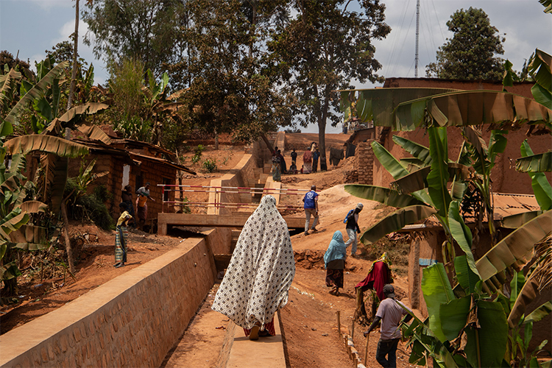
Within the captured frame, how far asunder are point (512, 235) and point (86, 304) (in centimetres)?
502

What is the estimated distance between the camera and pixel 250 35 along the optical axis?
30703 mm

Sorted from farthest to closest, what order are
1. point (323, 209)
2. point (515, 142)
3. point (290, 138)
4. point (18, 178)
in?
point (290, 138) > point (323, 209) > point (515, 142) > point (18, 178)

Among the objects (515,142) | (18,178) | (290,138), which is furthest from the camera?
(290,138)

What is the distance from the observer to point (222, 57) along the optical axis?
96.3 feet

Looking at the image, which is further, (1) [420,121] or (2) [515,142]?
(2) [515,142]

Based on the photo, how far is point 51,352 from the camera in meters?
4.39

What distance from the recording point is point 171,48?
39.0 m

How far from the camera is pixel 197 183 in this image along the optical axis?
2459 cm

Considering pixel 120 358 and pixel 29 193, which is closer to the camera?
pixel 120 358

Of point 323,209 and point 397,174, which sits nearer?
point 397,174

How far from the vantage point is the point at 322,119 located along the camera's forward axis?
3744 cm

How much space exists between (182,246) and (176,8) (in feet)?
97.7

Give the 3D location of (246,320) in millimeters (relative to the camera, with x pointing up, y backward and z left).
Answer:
(-1772, -6277, 387)

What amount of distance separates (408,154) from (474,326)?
11250mm

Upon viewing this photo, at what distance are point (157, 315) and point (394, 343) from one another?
12.4ft

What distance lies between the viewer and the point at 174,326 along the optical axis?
891cm

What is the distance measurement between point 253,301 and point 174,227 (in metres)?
14.6

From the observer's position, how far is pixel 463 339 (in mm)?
7891

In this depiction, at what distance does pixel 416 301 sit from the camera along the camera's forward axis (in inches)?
443

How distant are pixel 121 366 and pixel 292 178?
23.5 metres

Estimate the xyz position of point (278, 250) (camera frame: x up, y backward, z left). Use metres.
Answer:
(-0.86, -6.27, -0.03)

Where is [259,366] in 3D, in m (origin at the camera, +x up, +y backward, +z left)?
(-1.97, -5.24, 0.18)
